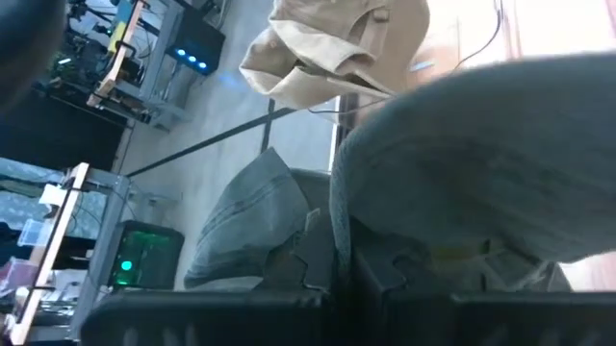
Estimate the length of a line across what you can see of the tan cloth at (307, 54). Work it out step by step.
Actual size ≈ 24.5 cm
Endpoints: (246, 54), (414, 54)
Size in the image = 414 − 246 = 168 px
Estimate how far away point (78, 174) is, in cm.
234.9
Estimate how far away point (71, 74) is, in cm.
315.6
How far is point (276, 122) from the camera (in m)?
2.27
